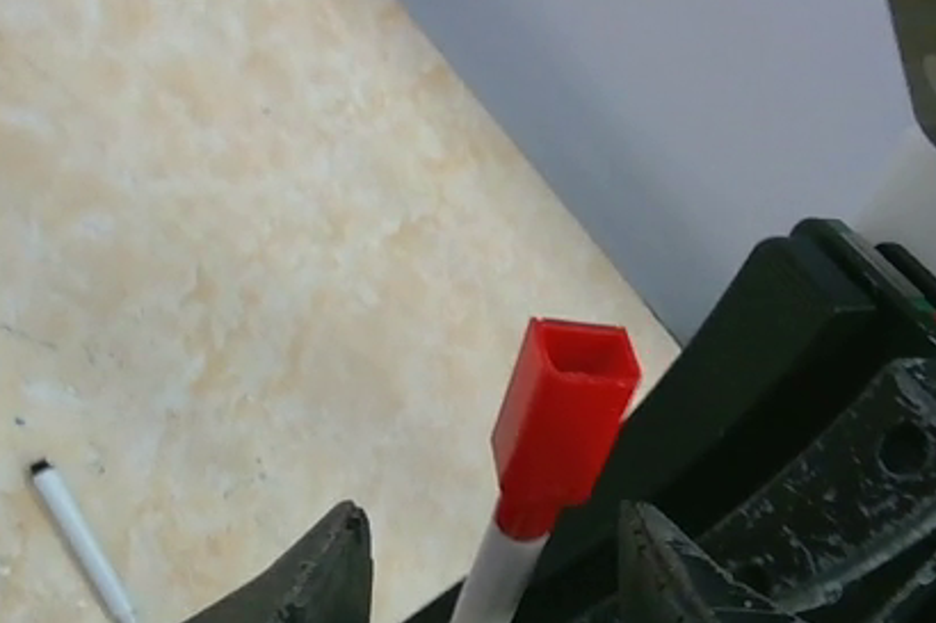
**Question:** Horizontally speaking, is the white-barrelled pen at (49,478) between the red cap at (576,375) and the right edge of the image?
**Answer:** no

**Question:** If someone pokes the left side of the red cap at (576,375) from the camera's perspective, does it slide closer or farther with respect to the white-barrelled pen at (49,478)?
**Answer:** farther

